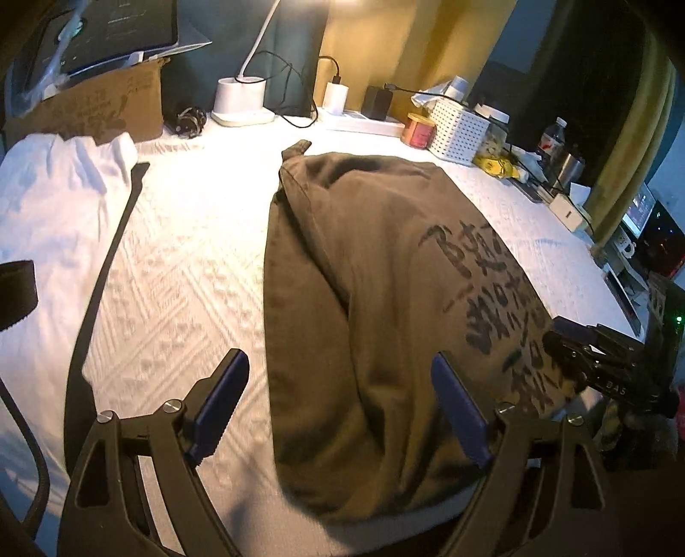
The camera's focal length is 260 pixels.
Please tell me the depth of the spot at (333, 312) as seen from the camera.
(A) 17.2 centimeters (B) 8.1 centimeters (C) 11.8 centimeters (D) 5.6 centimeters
A
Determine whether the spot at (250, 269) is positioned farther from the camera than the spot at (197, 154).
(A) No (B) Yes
A
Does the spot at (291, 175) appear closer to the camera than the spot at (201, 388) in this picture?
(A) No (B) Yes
A
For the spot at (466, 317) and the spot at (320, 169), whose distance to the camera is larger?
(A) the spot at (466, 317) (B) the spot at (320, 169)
B
